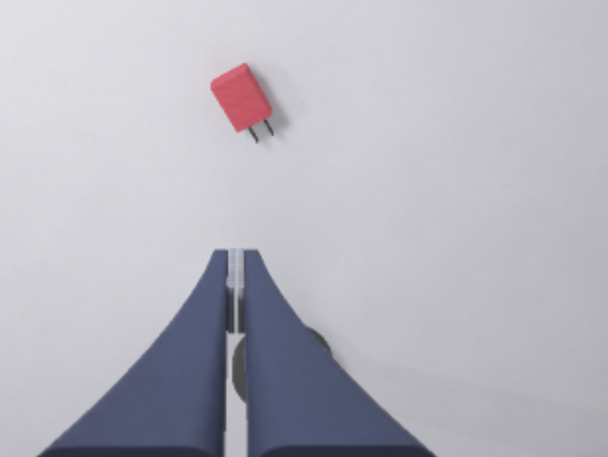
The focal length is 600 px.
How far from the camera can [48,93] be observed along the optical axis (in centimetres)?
41.2

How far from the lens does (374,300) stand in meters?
0.534

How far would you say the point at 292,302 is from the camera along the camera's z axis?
528mm

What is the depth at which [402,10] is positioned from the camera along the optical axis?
0.407 metres

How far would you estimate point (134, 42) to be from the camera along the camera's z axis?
39.9 cm

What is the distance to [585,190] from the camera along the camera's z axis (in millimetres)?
496

